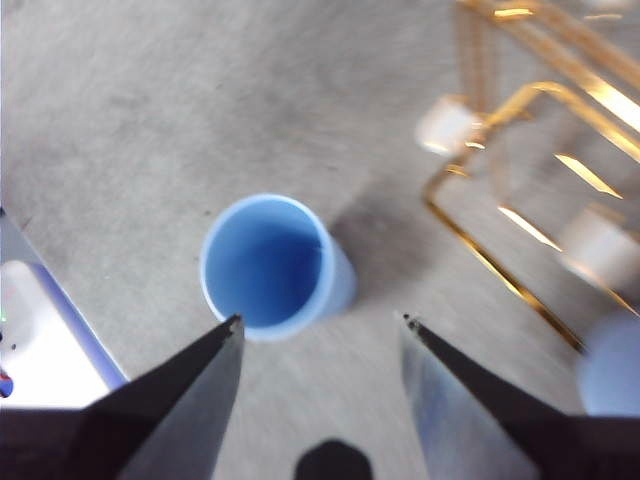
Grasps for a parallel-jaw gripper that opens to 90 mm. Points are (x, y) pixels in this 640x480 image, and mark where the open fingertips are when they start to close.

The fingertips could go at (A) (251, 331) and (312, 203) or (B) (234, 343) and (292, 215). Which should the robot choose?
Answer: A

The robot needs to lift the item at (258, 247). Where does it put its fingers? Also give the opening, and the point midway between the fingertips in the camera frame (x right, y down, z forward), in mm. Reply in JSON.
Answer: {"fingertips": [[236, 322], [305, 200]], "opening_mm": 90, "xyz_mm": [-37, 15, 290]}

